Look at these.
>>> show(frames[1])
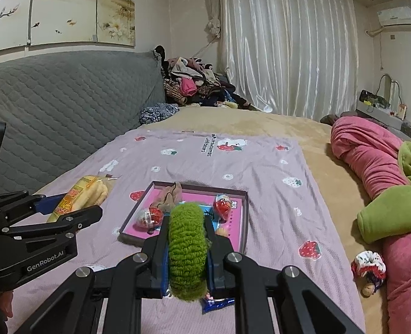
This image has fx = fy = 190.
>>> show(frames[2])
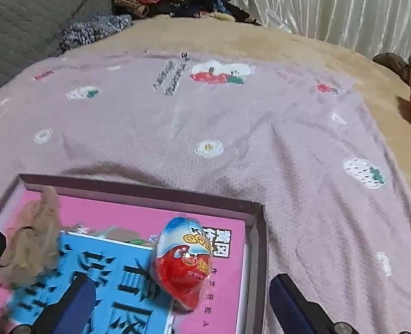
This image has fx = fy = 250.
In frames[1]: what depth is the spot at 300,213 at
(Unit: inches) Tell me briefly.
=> Close to 19.5 inches.
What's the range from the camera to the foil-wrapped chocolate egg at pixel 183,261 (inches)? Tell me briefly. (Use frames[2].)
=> Looks like 6.9 inches.
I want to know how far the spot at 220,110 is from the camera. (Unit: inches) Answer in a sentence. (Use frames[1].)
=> It's 64.2 inches away.
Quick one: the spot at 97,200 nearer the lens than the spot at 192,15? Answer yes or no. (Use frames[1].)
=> yes
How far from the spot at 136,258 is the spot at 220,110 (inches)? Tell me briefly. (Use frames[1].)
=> 65.5 inches
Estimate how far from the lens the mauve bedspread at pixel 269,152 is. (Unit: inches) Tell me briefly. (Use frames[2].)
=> Somewhere near 13.3 inches.
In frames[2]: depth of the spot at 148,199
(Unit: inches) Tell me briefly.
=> 10.4 inches from the camera.
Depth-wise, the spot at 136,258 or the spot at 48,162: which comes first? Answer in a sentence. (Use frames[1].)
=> The spot at 136,258 is closer to the camera.
